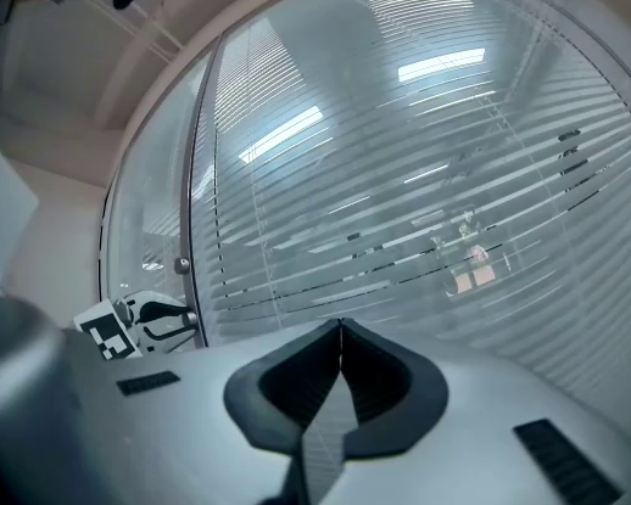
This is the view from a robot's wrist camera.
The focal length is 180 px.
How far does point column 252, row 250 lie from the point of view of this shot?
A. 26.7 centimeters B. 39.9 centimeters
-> A. 26.7 centimeters
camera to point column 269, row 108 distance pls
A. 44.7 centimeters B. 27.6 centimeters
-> B. 27.6 centimeters
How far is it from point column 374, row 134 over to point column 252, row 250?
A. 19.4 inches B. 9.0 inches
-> B. 9.0 inches
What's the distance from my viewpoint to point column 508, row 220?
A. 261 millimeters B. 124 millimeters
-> B. 124 millimeters
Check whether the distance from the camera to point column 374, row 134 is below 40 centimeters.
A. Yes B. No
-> A. Yes
